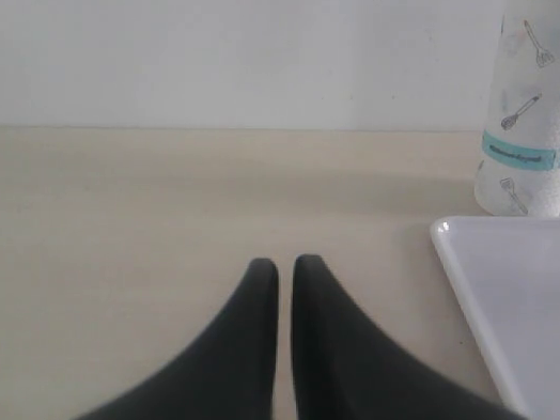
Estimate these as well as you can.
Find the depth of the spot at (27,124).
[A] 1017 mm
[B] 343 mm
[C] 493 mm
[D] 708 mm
D

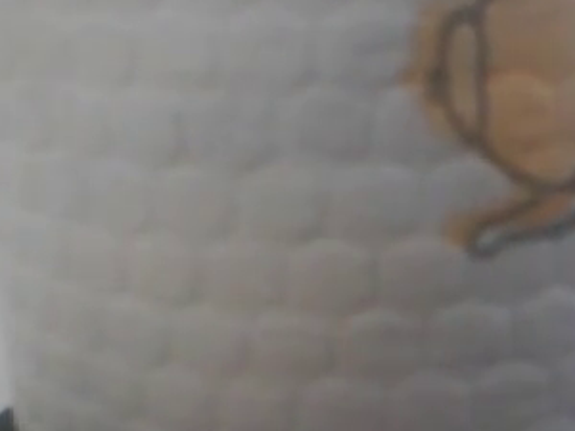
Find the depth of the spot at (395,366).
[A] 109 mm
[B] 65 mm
B

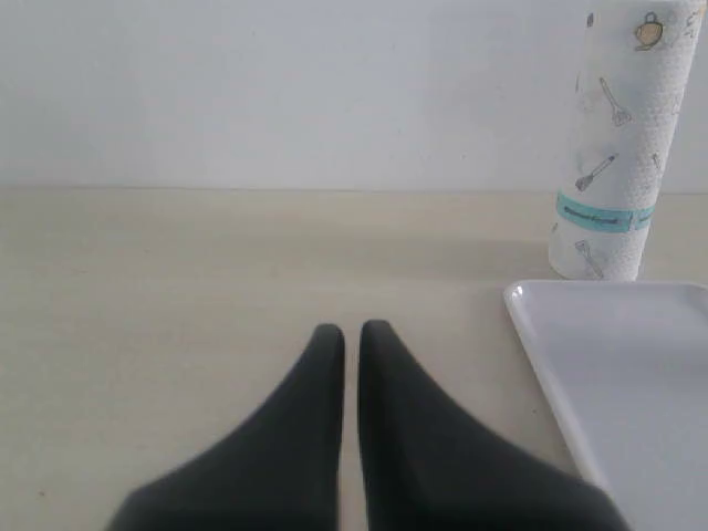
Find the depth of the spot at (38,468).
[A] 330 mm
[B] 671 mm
A

